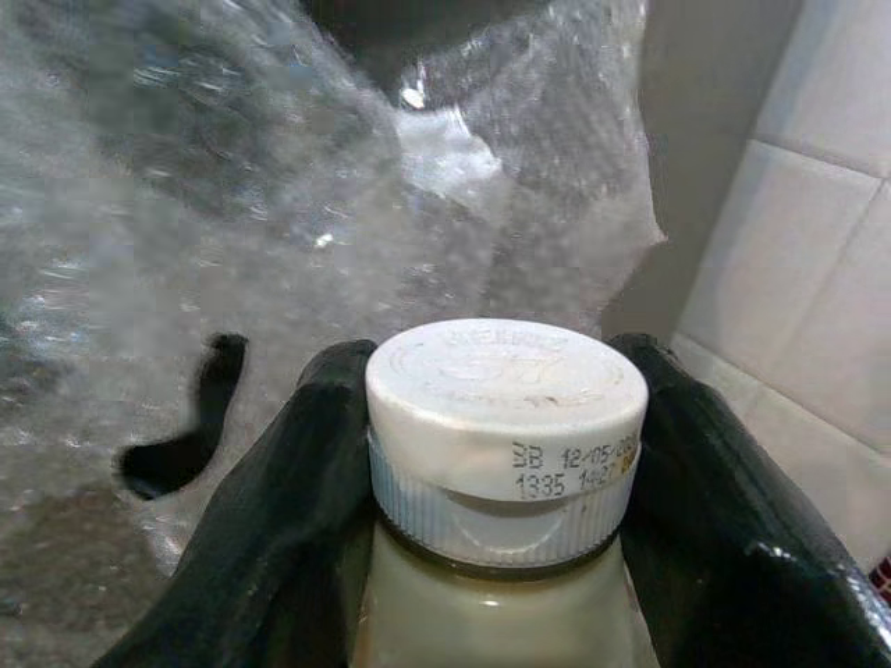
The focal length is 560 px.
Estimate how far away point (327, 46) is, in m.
0.157
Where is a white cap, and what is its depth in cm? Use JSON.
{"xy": [506, 420], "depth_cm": 6.0}
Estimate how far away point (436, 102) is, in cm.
18.6
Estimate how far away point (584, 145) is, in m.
0.240
